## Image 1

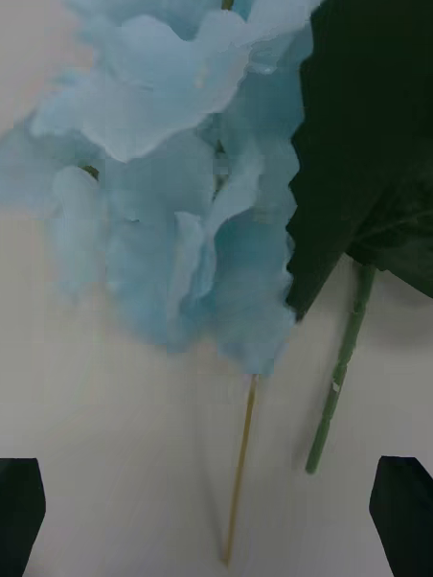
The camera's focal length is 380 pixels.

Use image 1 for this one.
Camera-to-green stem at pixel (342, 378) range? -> It's roughly 0.204 metres from the lens.
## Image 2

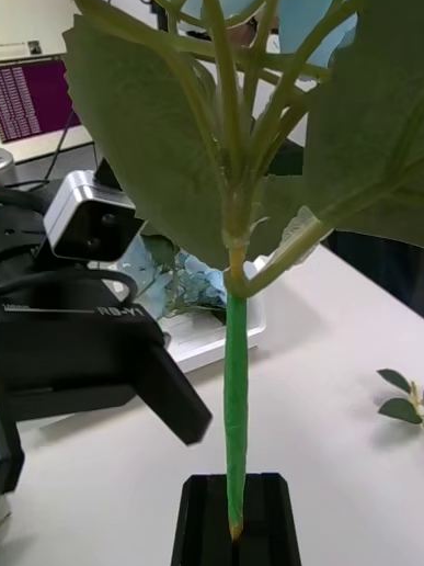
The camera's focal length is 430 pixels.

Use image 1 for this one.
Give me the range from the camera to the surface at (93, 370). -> I'd estimate 0.186 metres.
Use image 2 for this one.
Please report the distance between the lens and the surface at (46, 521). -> 0.438 metres, roughly.
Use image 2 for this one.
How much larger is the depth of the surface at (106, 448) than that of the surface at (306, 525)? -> About 0.112 metres further away.
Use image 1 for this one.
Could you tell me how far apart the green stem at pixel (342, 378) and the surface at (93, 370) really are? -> ~0.130 metres
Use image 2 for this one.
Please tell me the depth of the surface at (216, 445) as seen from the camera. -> Somewhere near 0.482 metres.
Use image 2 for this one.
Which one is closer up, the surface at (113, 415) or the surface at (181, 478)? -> The surface at (181, 478) is in front.
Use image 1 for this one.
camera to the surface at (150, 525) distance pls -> 0.207 metres from the camera.
